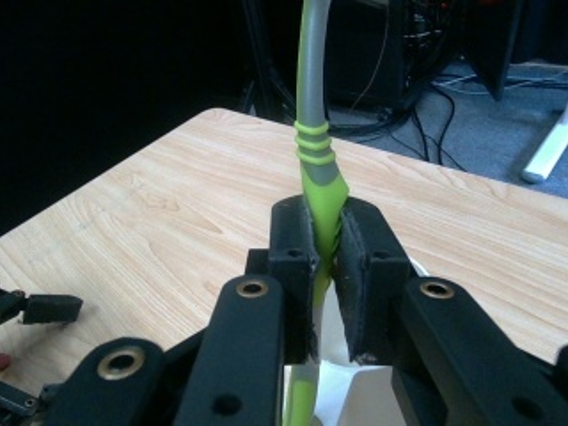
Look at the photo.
The spot at (368, 325) is how far from the camera? Use a full sentence.
Answer: Measured from the camera, the spot at (368, 325) is 3.1 inches away.
is the camera less than 40 inches away from the spot at (235, 116)
Answer: yes
Where in the image do you see the toothbrush, and how far from the camera (in inches)?
Answer: (325, 183), 3.8 inches
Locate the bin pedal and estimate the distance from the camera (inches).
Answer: This photo doesn't show any bin pedal.
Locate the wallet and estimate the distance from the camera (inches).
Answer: I don't see any wallet in this image.
